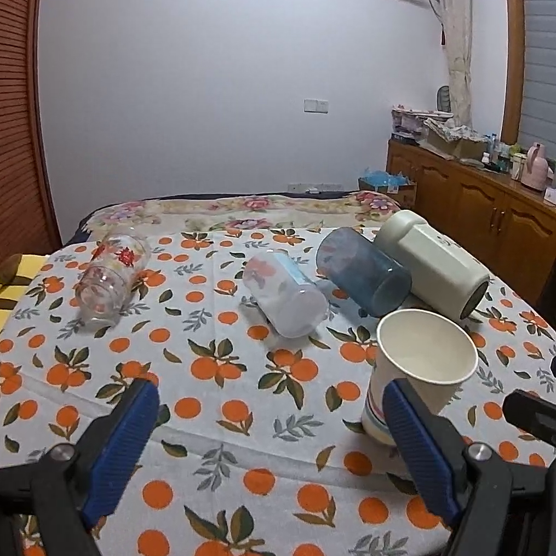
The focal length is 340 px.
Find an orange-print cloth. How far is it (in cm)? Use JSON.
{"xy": [221, 421], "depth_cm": 23.7}
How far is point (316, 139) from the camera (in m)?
2.12
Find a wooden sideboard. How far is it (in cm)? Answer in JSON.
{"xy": [494, 213], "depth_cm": 137.0}
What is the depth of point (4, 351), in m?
0.27
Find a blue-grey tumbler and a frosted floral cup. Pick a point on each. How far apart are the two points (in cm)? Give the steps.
Blue-grey tumbler: pixel (360, 270), depth ≈ 32.9 cm
Frosted floral cup: pixel (284, 292), depth ≈ 30.3 cm
Difference in the image plane ≈ 8.0 cm
Depth difference = 32.9 − 30.3 = 2.6 cm
Total distance = √(difference in the image plane² + depth difference²) = √(8.0² + 2.6²) = 8.4 cm
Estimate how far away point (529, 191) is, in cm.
122.6
